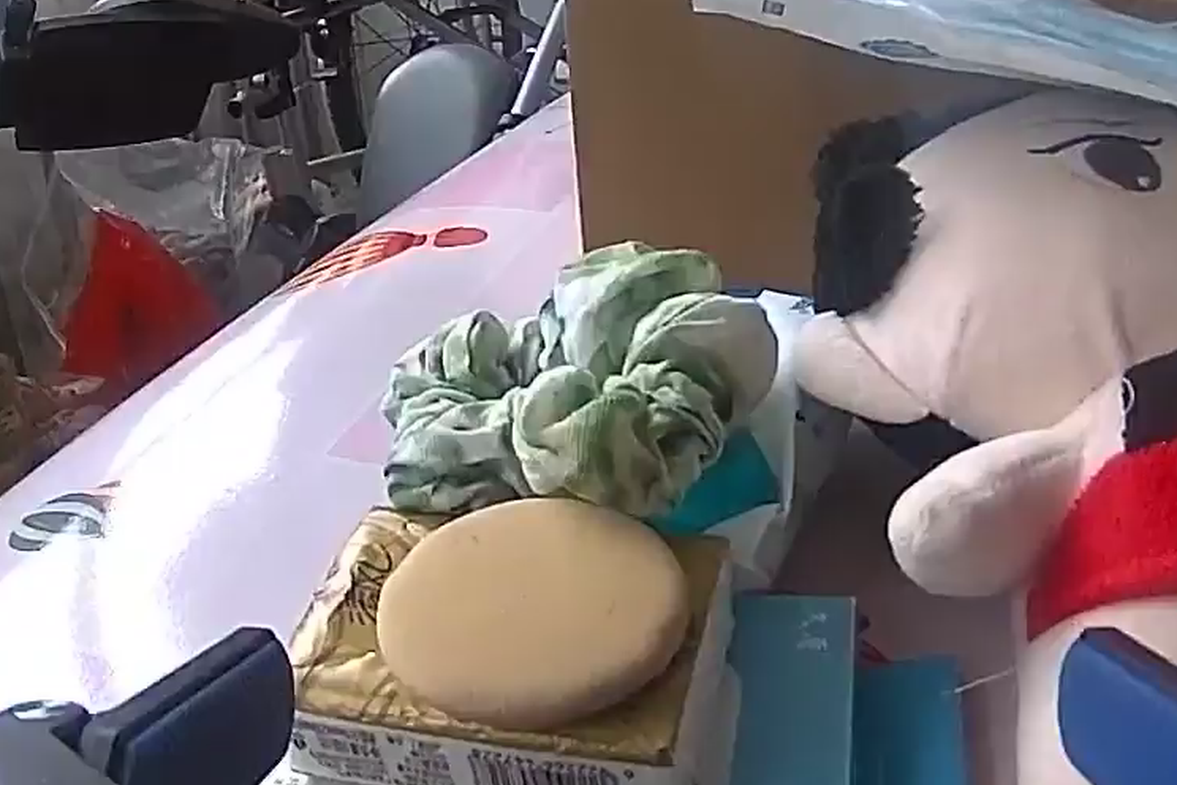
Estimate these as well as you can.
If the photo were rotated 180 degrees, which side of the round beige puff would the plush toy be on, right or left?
left
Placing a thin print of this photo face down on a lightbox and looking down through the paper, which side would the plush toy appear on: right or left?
left
